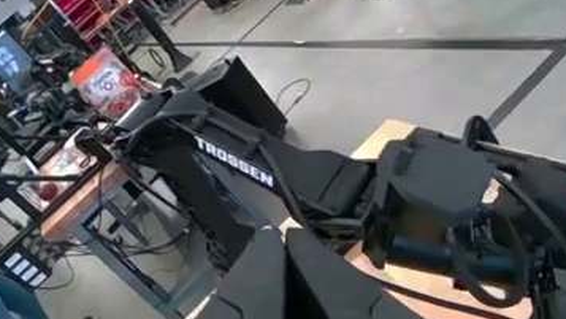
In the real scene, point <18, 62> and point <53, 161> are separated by 138 cm, point to point.
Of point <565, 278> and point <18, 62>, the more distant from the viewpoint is point <18, 62>.
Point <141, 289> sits 215 cm from the camera.
